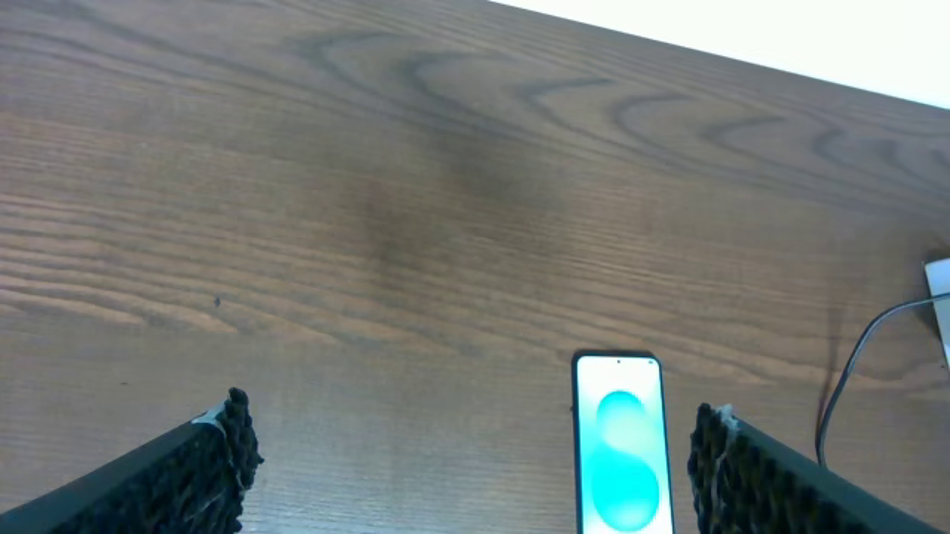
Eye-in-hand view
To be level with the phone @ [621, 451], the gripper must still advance 201 mm.
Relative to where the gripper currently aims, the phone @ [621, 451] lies 110 mm to the right and 220 mm down.
